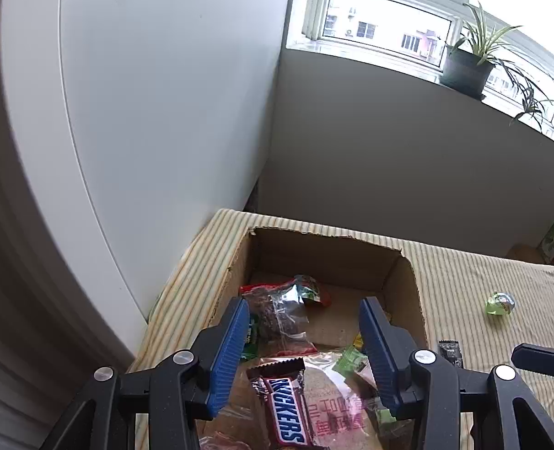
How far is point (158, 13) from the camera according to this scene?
0.491ft

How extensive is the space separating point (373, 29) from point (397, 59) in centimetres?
20.7

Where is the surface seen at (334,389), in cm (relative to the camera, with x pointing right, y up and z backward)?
(4.0, -12.2, -18.0)

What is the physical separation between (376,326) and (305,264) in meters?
0.21

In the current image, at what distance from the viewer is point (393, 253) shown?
0.27m

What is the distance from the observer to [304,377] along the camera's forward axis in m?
0.18

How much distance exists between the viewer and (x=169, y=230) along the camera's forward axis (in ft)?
0.90

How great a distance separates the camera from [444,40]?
1031 millimetres

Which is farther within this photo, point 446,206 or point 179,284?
point 446,206

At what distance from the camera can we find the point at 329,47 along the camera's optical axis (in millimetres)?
1074

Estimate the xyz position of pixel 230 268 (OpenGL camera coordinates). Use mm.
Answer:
(-40, -37, -238)

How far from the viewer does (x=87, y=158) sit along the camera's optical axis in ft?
0.44

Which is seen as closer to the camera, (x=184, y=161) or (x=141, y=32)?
(x=141, y=32)

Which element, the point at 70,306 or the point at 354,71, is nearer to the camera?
the point at 70,306

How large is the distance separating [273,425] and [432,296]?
0.840 feet

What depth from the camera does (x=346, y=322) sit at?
10.52 inches

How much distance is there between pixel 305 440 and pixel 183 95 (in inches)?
11.42

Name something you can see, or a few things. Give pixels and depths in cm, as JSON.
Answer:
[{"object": "potted spider plant", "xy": [470, 64], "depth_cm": 50.7}, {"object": "grey wall", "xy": [401, 147], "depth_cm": 69.1}, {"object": "tall white cabinet", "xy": [149, 87], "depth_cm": 17.9}]
